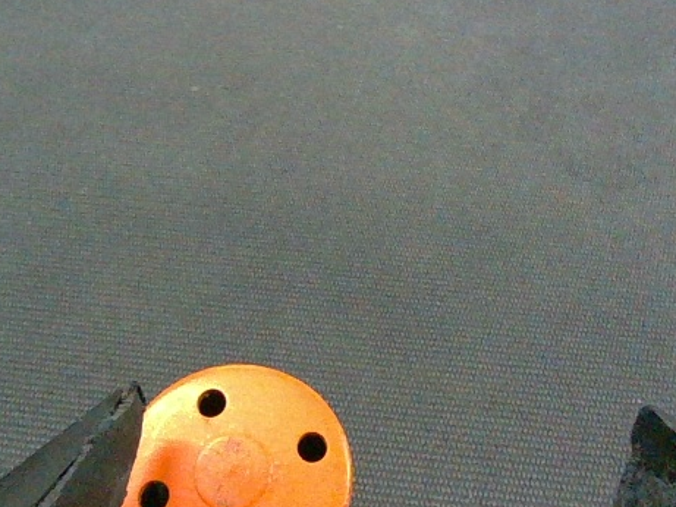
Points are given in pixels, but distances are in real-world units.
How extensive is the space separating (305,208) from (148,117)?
0.10 metres

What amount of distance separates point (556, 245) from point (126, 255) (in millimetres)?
177

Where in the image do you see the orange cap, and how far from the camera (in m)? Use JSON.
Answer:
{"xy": [236, 485], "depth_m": 0.104}

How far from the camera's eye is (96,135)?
0.28m

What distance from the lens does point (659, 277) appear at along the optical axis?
24.1cm

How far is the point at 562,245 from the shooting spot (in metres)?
0.25

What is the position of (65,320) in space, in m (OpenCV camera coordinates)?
(-0.102, 0.025, 0.215)

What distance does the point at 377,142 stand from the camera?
285 millimetres

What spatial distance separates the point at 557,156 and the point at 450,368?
0.13 metres

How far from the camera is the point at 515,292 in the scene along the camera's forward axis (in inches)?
9.16

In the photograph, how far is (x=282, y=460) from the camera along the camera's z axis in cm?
10.7

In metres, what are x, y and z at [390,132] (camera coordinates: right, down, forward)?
(0.025, -0.059, 0.290)

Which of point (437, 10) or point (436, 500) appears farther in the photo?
point (437, 10)

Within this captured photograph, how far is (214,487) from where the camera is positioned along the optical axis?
0.10 m

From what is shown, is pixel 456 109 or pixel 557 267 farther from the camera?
pixel 456 109

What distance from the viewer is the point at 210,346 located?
21.1 centimetres

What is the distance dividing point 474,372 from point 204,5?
27.7 cm
